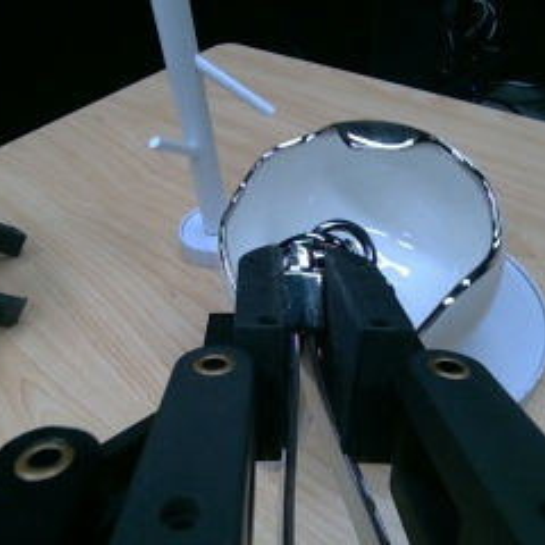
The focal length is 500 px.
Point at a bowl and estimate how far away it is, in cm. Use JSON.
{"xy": [369, 173], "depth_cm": 28.3}
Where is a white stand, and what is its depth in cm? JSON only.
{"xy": [187, 64], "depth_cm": 27.8}
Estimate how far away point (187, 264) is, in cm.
36.1
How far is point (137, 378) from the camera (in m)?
0.294
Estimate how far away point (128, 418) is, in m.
0.274
